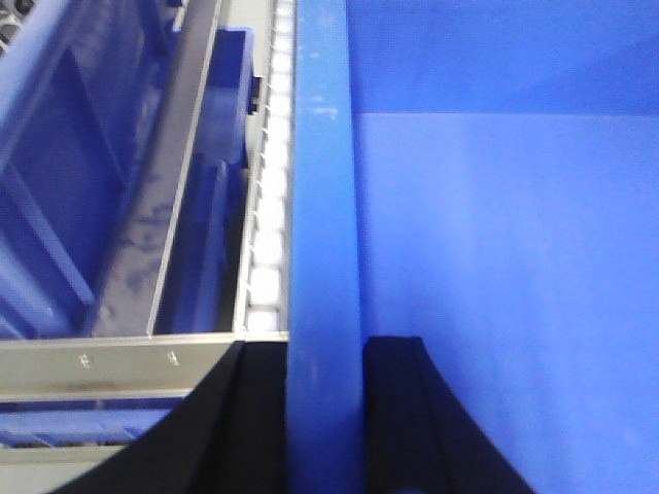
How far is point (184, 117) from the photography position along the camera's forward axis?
1.518ft

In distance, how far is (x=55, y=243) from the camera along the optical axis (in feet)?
0.943

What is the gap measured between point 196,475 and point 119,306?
0.305 m

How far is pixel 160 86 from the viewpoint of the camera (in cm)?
49.5

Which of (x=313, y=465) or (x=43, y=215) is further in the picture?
(x=43, y=215)

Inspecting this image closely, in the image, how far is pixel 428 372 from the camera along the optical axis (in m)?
0.095

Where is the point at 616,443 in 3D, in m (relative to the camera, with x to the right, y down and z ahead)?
(0.146, 0.107, 0.250)

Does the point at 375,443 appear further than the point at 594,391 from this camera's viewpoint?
No

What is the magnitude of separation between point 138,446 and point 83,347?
0.257 m

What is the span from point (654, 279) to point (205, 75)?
1.350 feet

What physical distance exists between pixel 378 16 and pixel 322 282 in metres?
0.231

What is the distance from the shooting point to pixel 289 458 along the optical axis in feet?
0.276

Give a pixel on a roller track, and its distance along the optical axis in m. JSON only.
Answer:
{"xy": [270, 206], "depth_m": 0.393}

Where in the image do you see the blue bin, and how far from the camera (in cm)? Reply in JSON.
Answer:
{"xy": [494, 258], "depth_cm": 29.6}

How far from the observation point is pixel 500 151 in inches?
12.74

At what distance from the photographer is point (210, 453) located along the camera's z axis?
7.3 cm

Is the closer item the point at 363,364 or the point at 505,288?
the point at 363,364

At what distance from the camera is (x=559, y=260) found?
11.46 inches

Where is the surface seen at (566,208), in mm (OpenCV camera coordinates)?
(151, -9, 310)
